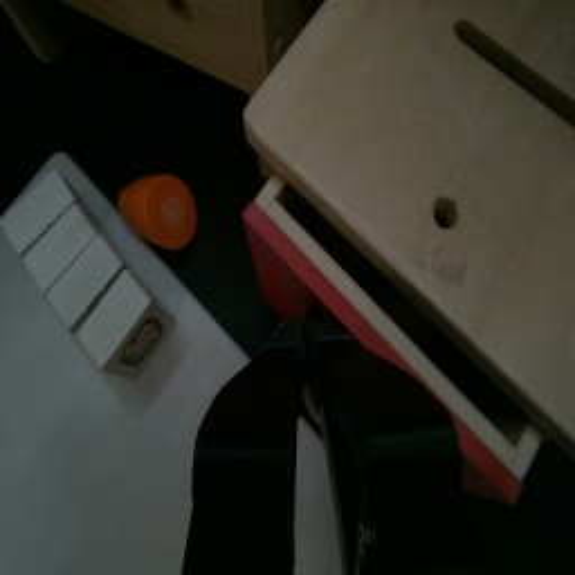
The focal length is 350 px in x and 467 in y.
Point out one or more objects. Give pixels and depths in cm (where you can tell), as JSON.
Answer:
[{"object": "black table", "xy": [225, 158], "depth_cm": 25.9}, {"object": "pale wooden slotted lid", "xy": [427, 135], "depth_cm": 12.0}, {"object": "red wooden box", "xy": [371, 304]}, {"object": "white sheet", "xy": [90, 427], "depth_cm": 21.6}]

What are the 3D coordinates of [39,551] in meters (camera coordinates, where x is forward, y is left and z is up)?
(0.200, 0.142, -0.112)

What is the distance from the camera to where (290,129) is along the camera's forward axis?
12.4cm

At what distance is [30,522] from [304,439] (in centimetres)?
16.4

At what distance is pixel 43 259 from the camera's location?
20.2cm

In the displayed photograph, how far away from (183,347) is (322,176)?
144 mm

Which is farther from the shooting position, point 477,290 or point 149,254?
point 149,254

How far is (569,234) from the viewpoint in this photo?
0.110 m

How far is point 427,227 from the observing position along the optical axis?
4.45 inches

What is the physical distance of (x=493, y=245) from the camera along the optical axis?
11.1cm

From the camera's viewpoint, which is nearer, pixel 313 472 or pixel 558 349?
pixel 558 349

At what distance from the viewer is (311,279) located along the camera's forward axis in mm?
120

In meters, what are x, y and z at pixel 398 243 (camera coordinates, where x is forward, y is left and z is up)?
(0.112, -0.036, 0.011)

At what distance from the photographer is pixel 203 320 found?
229 millimetres

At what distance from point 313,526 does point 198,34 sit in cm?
20.7

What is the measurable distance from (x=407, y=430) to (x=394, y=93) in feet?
0.301

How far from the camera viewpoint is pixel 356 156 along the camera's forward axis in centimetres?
12.0

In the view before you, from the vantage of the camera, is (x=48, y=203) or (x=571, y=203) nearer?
(x=571, y=203)
